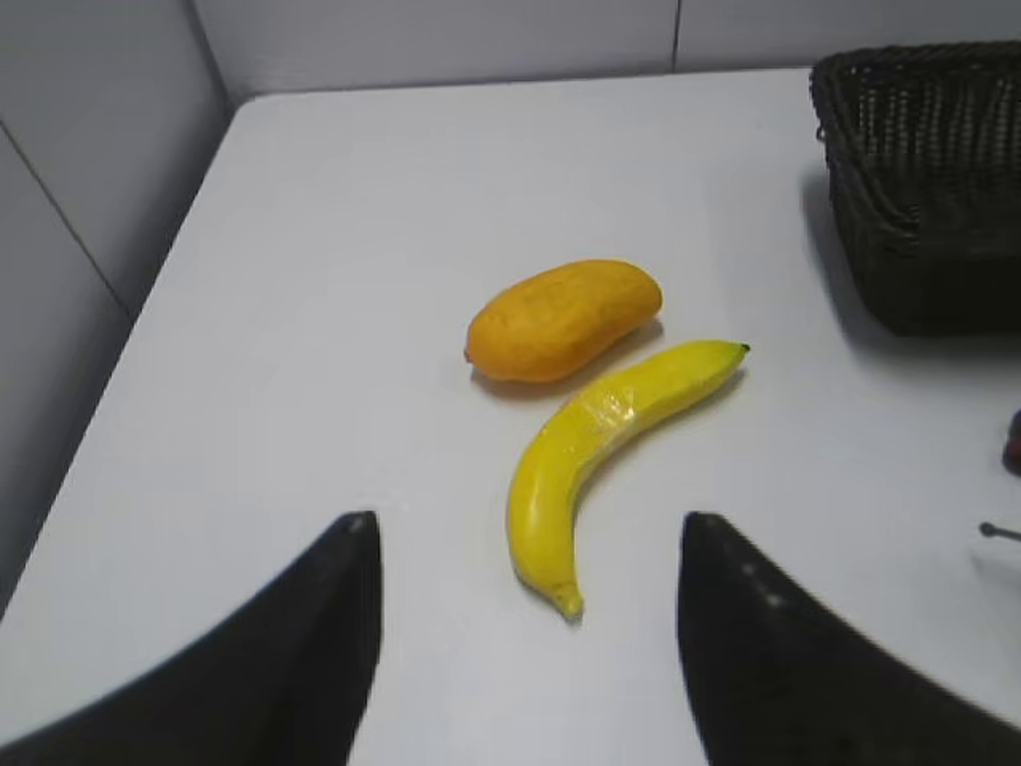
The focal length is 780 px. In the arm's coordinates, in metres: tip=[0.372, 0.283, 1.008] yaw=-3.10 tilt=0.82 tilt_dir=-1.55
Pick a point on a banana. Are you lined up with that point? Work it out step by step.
Banana: at (600, 454)
Spot straight below the gripper: (506, 694)
Error right in the picture ≈ 0.047 m
Error up in the picture ≈ 0.111 m
Picture right, in the arm's axes = (cos(yaw), sin(yaw)) = (cos(-3.10), sin(-3.10)) = (-0.999, -0.042)
Picture up, in the arm's axes = (-sin(yaw), cos(yaw)) = (0.042, -0.999)
Move = error right * picture right + error up * picture up = 0.047 * (-0.999, -0.042) + 0.111 * (0.042, -0.999) = (-0.042, -0.113) m
New position = tip + move = (0.372, 0.283) + (-0.042, -0.113) = (0.330, 0.170) m
Distance to move = sqrt((-0.042)^2 + (-0.113)^2) = 0.121 m
Lined up (within 0.02 m)? 0.121 >= 0.02, so no
